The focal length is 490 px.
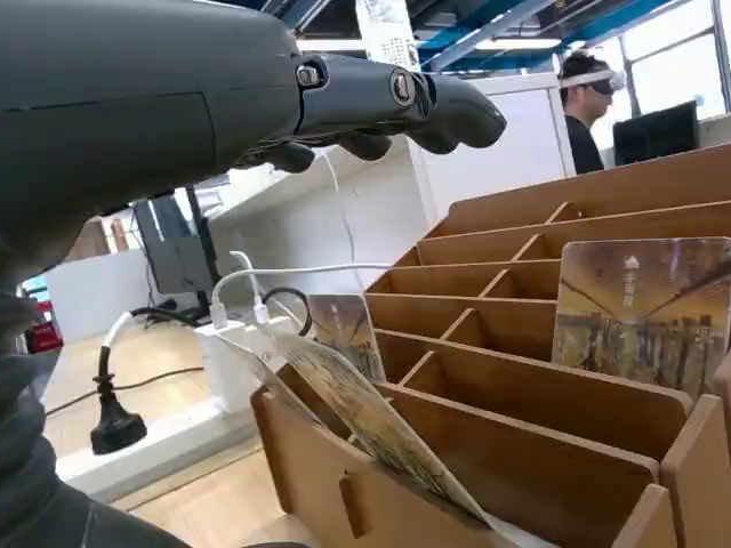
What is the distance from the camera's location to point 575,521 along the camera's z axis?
112mm

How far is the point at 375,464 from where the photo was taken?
147 mm

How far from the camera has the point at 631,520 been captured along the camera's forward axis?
8.7 centimetres

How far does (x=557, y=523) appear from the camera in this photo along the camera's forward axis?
117mm

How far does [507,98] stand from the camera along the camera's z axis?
48.1 centimetres
